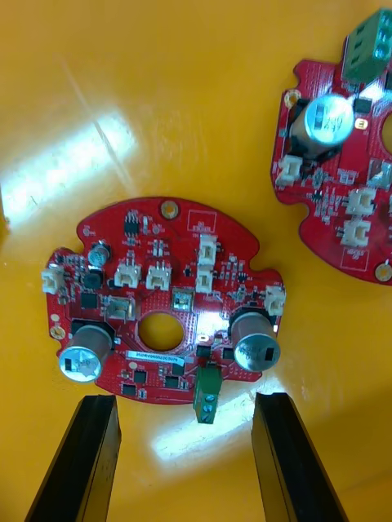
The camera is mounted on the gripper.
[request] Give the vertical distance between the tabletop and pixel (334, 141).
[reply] 2.6 centimeters
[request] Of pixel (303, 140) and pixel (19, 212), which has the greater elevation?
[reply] pixel (303, 140)
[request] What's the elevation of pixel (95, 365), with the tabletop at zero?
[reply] 2.3 centimeters
